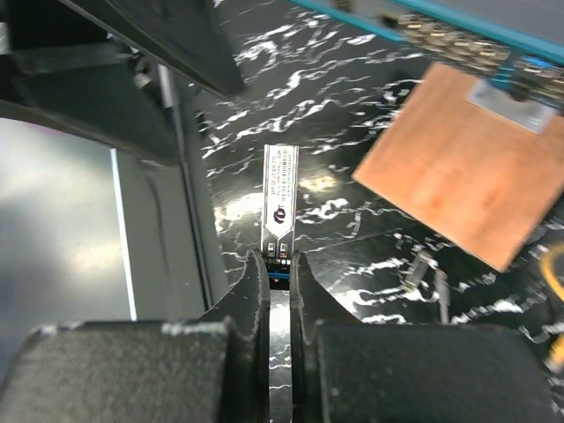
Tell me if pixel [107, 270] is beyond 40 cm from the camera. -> yes
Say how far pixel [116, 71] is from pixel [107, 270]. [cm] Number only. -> 47.7
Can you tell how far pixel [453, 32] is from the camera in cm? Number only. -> 18.7
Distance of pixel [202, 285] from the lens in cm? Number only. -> 53.1
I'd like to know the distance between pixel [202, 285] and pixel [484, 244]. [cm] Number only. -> 39.8
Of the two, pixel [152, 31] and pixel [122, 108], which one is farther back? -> pixel [122, 108]
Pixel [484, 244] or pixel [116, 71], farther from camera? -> pixel [484, 244]
